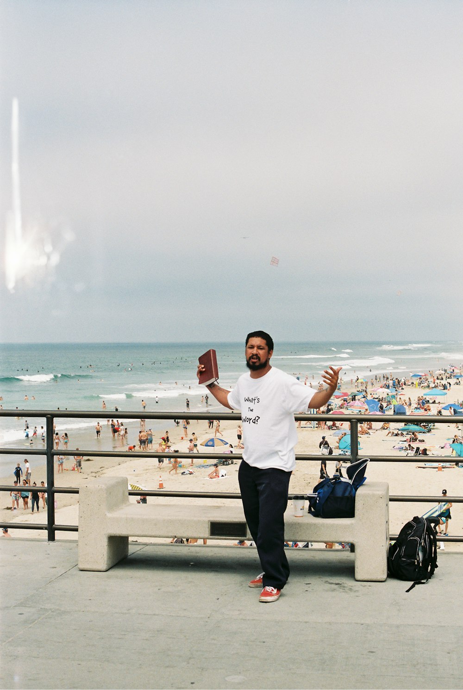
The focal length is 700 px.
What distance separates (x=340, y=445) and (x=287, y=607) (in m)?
18.5

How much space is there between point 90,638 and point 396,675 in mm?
1686

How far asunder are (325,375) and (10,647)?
7.98 feet

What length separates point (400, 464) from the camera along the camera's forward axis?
24641 mm

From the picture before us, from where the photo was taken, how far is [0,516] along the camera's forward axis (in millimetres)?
19578

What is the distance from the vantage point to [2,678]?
3457mm

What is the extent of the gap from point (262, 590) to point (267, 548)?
312mm

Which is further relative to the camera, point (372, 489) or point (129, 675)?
point (372, 489)

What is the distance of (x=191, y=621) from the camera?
4.21 m

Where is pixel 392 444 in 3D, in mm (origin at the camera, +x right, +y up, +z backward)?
(6616, -4113, -28625)

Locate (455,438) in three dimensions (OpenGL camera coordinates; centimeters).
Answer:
(802, -337, -2494)

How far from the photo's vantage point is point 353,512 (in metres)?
5.07

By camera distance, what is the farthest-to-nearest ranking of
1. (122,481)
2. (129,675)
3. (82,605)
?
(122,481)
(82,605)
(129,675)

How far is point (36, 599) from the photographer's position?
4.64m

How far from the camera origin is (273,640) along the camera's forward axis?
3.90 metres

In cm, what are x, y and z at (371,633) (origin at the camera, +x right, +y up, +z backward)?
(80, -166, -400)

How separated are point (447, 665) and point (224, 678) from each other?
1.15m

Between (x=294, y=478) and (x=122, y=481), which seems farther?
(x=294, y=478)

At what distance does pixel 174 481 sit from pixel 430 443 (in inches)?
463

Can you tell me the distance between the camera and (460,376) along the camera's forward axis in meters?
73.9

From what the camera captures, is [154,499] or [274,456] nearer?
[274,456]

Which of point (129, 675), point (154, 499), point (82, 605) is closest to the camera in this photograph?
point (129, 675)

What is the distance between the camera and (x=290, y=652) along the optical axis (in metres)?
3.72
